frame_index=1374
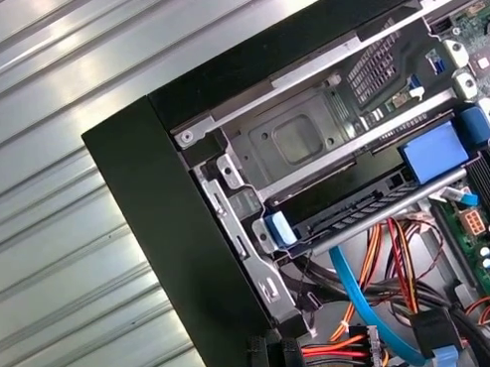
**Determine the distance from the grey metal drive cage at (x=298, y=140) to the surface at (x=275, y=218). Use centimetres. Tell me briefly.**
Just about 17.4 cm.

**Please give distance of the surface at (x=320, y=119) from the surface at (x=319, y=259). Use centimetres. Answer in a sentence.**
They're about 12.2 cm apart.

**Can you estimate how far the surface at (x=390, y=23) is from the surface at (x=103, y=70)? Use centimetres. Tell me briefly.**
approx 26.6 cm

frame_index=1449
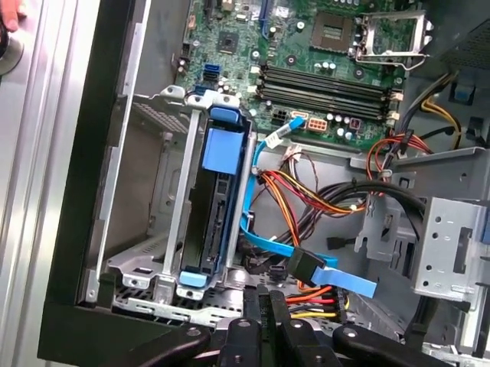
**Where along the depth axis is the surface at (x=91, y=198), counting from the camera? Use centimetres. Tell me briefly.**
17.6 cm or so.

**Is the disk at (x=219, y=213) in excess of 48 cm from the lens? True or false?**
False.

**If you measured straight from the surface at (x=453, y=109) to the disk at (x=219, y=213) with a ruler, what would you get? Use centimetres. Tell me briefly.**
~30.4 cm

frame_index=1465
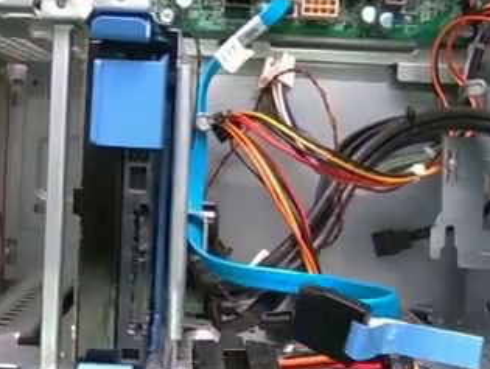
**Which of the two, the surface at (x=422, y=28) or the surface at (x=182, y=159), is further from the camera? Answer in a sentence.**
I'd go with the surface at (x=422, y=28).

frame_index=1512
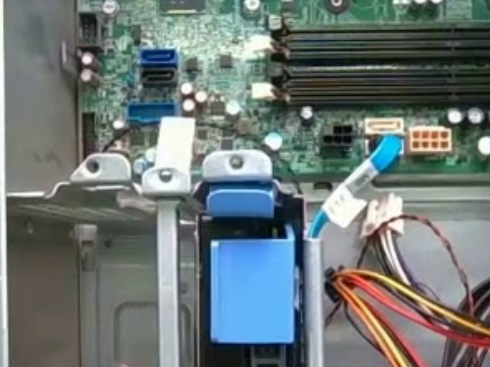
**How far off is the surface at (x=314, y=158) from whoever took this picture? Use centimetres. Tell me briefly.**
Maybe 30.8 cm.

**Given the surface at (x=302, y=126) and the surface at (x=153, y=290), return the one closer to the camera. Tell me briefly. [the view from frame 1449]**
The surface at (x=153, y=290), by the look of it.

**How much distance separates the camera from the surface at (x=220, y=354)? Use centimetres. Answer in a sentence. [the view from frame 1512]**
It's about 16.5 cm away.

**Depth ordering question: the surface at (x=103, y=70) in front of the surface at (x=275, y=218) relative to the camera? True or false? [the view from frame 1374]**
False.

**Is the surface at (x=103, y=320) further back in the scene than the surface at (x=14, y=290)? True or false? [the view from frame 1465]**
False.

